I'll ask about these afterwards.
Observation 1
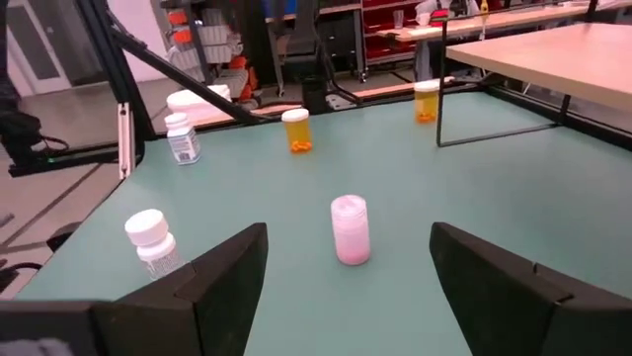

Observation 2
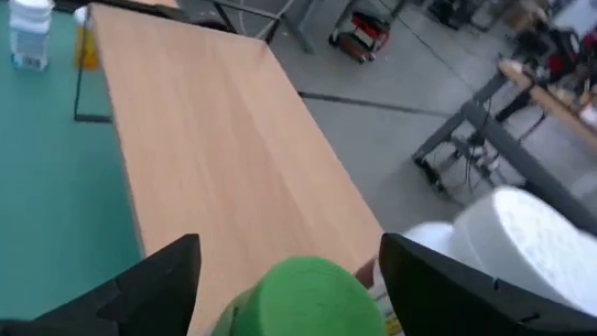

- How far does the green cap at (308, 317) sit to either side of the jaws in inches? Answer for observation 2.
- 0.2 inches to the right
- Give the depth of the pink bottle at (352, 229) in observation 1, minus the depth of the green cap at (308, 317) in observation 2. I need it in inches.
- 7.1 inches
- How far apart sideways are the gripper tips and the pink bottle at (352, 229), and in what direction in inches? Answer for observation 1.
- 0.8 inches to the right
